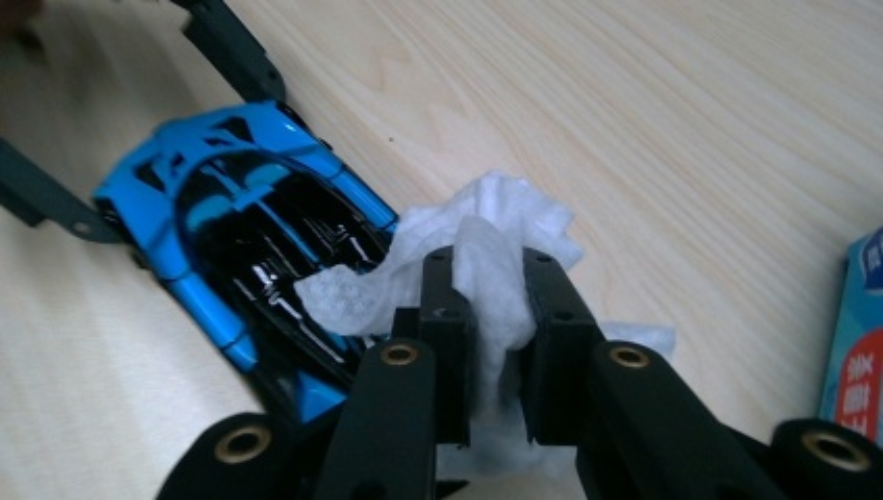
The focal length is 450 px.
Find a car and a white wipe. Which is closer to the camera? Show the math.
Car: at (234, 203), depth ≈ 13.3 cm
White wipe: at (498, 217), depth ≈ 9.2 cm
Comparison: 9.2 < 13.3
Closer: white wipe
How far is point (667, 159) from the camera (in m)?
0.190
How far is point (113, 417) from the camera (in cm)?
12.4
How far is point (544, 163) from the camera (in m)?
0.183
